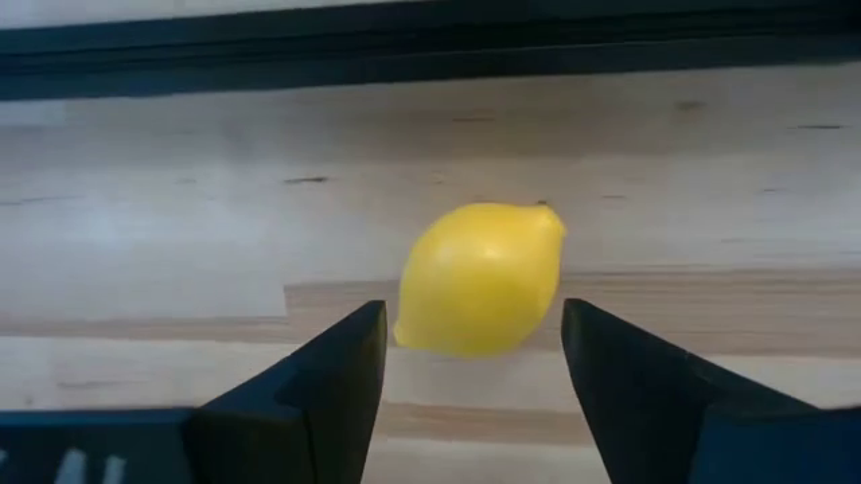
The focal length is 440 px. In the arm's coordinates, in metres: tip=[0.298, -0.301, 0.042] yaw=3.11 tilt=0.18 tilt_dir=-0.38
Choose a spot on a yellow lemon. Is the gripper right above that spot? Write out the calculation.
Yellow lemon: pixel (480, 280)
Spot straight below the gripper: (487, 279)
Error right in the image ≈ -0.002 m
Error up in the image ≈ 0.000 m
Image right, in the arm's axes = (cos(yaw), sin(yaw)) = (cos(3.11), sin(3.11)) = (-1.000, 0.032)
Image up, in the arm's axes = (-sin(yaw), cos(yaw)) = (-0.032, -1.000)
Move = error right * image right + error up * image up = -0.002 * (-1.000, 0.032) + 0.000 * (-0.032, -1.000) = (0.002, 0.000) m
Target = tip + move = (0.298, -0.301) + (0.002, 0.000) = (0.300, -0.301) m
Distance to move = sqrt(0.002^2 + 0.000^2) = 0.002 m
Lined up (within 0.02 m)? 0.002 < 0.02, so yes
